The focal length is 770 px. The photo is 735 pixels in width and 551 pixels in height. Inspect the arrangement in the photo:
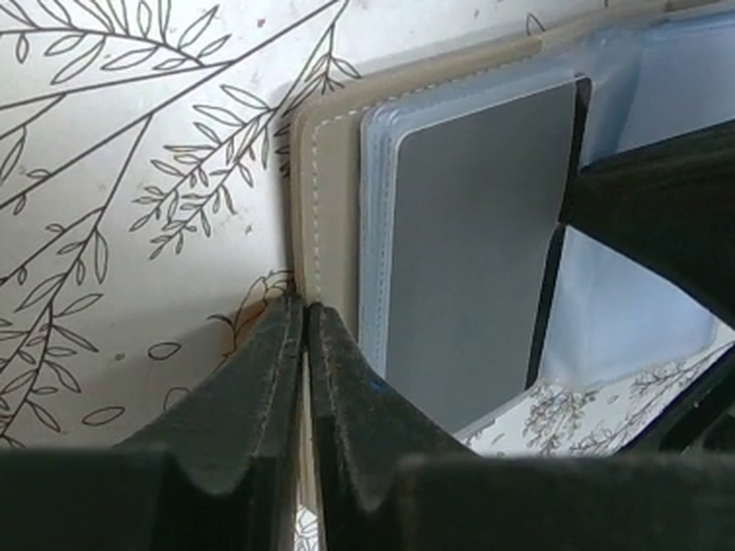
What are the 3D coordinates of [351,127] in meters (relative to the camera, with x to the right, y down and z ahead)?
(-0.003, -0.026, 0.133)

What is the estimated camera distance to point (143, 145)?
11.5 cm

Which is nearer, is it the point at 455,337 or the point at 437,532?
the point at 437,532

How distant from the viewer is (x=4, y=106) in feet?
0.327

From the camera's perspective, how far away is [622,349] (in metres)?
0.225

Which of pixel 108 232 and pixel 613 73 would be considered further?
pixel 613 73

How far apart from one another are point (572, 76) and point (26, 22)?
108 millimetres

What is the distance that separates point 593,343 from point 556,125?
0.075 meters

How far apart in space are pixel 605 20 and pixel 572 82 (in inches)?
0.87

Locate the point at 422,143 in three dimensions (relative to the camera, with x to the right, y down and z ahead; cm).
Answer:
(1.0, -2.4, 14.0)

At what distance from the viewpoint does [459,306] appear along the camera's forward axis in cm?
17.0

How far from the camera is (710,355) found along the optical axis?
0.304 metres

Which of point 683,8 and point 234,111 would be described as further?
point 683,8

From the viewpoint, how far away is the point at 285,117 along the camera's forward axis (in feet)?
0.426

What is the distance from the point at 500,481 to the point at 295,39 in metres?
0.103

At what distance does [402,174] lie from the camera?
0.140 metres

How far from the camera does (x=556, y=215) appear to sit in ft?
0.579

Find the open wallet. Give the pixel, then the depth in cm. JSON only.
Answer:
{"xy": [681, 86], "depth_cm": 18.1}
